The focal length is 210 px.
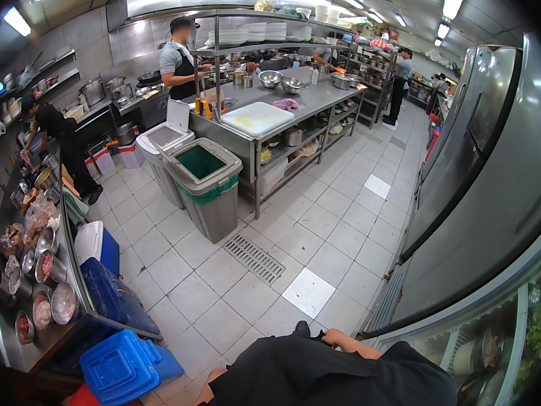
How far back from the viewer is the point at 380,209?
2.17m

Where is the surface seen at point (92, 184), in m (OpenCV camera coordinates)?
(-2.530, -0.277, 2.151)

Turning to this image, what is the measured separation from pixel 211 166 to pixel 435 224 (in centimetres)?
174.3

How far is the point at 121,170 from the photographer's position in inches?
102.76

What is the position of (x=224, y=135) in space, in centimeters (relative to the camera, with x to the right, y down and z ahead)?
(-31.9, -47.9, 138.7)

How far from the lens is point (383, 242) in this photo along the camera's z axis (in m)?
1.85

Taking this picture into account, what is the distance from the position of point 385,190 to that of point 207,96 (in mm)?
2280

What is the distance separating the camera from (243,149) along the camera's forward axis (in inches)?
50.94

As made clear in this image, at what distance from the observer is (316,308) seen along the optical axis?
1.42 meters

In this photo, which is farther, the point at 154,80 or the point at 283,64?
the point at 283,64

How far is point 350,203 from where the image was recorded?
2179mm

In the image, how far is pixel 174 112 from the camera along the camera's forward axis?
5.378 feet

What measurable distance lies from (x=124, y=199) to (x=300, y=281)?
2.24m

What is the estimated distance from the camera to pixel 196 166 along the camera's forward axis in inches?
61.71

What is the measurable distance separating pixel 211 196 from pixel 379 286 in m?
1.55

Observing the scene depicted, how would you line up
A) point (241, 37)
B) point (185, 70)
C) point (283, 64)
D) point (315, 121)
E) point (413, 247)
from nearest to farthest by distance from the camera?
point (241, 37), point (413, 247), point (185, 70), point (315, 121), point (283, 64)

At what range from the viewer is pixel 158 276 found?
1.48 meters

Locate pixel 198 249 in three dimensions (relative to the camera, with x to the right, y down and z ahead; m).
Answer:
(-0.624, 0.403, 1.701)

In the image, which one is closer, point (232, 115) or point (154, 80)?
point (232, 115)

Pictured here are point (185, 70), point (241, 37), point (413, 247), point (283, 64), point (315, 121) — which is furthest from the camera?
point (283, 64)

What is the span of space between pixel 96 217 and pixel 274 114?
220.4 centimetres

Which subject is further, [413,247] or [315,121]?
[315,121]

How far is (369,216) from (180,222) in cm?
196.0
